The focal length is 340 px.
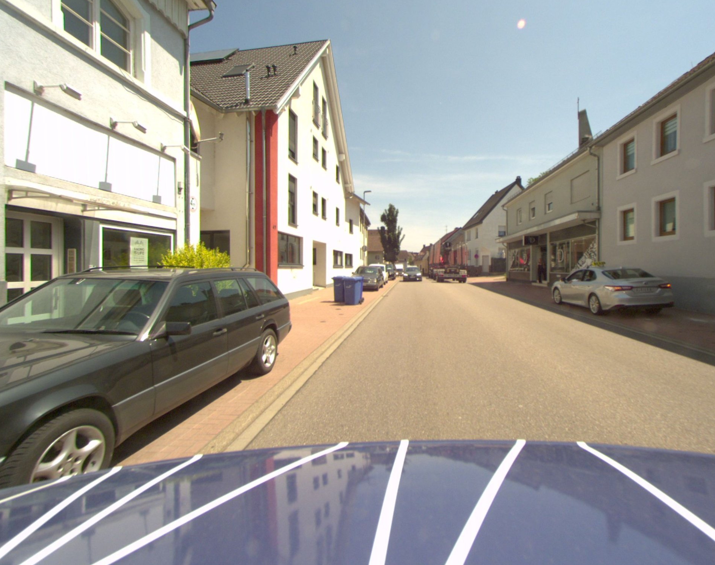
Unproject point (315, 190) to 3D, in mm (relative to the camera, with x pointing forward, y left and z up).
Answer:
(18580, 2044, 4879)

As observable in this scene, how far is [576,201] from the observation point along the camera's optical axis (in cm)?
1615

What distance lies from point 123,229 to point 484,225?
133ft

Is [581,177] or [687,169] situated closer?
[687,169]

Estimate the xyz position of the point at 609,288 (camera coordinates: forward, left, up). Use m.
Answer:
(8.73, -7.07, -0.17)

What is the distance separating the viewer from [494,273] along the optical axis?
40593 mm

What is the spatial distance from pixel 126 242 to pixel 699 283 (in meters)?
15.0

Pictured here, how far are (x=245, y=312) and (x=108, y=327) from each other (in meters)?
1.38

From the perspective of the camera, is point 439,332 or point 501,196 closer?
point 439,332

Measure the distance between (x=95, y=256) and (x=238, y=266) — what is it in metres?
7.31

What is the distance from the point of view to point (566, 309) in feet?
37.6

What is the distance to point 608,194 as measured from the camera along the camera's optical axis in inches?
518

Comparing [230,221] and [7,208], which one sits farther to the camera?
[230,221]

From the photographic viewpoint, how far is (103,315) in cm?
418

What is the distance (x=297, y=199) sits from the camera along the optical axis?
16016 mm

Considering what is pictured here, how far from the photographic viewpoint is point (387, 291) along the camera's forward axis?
69.9ft

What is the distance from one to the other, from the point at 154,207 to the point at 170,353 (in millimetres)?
5686

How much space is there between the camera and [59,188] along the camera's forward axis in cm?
583

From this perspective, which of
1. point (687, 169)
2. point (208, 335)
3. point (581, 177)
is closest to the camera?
point (208, 335)

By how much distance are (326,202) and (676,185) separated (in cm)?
1638

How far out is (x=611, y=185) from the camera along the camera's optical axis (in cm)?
1292

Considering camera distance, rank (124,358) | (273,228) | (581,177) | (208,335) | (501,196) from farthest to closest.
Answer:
(501,196) → (581,177) → (273,228) → (208,335) → (124,358)

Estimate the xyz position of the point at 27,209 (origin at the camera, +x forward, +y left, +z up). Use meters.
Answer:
(5.07, 4.18, 0.96)
